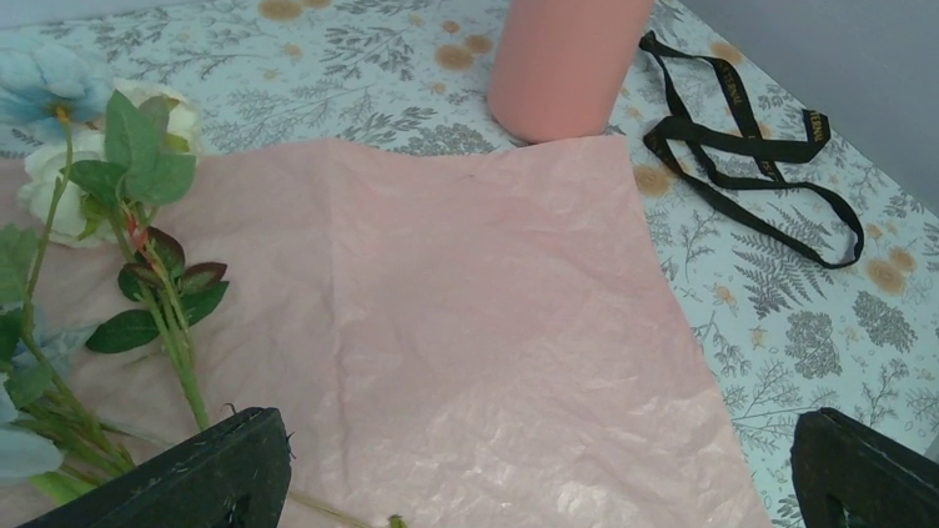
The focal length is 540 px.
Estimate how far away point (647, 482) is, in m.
0.35
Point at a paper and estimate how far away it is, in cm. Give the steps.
Position in the image: (450, 323)
Endpoints: (199, 344), (693, 339)
Size in the image = sqrt((693 - 199)**2 + (344 - 339)**2) = 494 px
True size ~ 34.9 cm
Depth = focal length * true size / size in the image = 540 * 34.9 / 494 = 38.1 cm
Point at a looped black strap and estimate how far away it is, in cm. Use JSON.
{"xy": [678, 127], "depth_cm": 56.5}
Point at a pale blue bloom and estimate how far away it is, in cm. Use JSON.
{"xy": [53, 75], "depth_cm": 30.5}
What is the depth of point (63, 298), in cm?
33.2
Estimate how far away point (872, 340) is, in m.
0.47
